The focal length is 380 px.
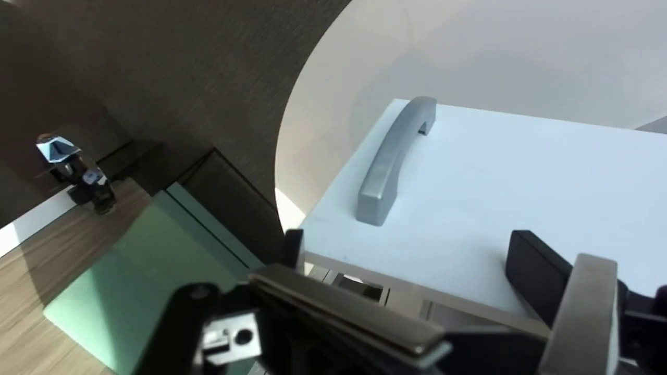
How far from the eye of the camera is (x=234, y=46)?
147.1cm

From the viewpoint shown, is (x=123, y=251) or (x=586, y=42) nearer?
(x=586, y=42)

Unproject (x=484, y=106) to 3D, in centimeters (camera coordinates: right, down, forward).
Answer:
(17.7, -9.9, 45.4)

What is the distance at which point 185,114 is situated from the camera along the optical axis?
1.806 meters

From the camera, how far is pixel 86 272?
192.4 centimetres

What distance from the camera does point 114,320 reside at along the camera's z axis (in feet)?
6.374

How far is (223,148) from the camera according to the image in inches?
72.50

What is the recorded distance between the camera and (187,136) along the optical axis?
189.7 centimetres

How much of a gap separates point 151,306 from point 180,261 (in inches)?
17.40

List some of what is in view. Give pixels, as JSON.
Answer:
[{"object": "small door", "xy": [495, 177]}]

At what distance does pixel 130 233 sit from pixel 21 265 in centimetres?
68.6

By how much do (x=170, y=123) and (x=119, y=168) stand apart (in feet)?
1.386

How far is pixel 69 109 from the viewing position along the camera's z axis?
214.8cm

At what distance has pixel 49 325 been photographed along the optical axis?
194.7 cm

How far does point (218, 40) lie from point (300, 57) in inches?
14.21

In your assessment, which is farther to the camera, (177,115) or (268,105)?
(177,115)

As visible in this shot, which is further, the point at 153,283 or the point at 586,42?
the point at 153,283

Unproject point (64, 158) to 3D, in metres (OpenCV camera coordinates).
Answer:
(-1.252, -0.143, 1.769)
